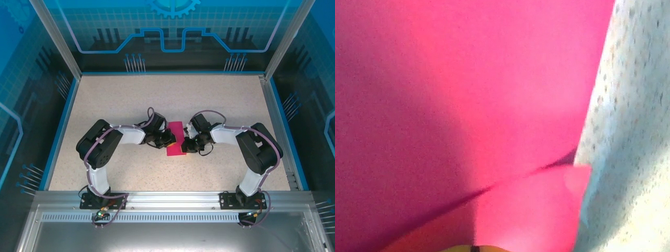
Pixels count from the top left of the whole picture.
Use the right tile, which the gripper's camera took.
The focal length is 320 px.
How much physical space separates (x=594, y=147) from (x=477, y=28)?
3.28 inches

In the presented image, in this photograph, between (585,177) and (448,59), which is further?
(585,177)

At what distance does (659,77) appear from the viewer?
0.163 metres

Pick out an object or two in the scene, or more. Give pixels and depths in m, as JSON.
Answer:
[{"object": "paper", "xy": [414, 87], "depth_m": 0.060}]

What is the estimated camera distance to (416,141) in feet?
0.213

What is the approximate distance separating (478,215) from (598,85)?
64 mm

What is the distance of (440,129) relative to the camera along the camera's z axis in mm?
68

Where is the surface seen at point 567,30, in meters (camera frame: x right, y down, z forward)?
(0.018, -0.027, 0.092)

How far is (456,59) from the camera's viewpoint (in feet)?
0.216

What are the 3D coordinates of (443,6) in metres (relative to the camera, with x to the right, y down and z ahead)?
(-0.011, -0.022, 0.060)

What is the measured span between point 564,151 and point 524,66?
42mm

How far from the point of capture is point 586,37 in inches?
3.96

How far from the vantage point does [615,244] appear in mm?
209

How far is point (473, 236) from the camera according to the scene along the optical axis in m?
0.089

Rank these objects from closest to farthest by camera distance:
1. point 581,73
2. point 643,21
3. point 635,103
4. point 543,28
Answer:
1. point 543,28
2. point 581,73
3. point 643,21
4. point 635,103

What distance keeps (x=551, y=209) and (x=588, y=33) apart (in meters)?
0.063

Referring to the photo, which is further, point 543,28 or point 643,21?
point 643,21

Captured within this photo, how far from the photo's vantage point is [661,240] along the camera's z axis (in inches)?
13.46
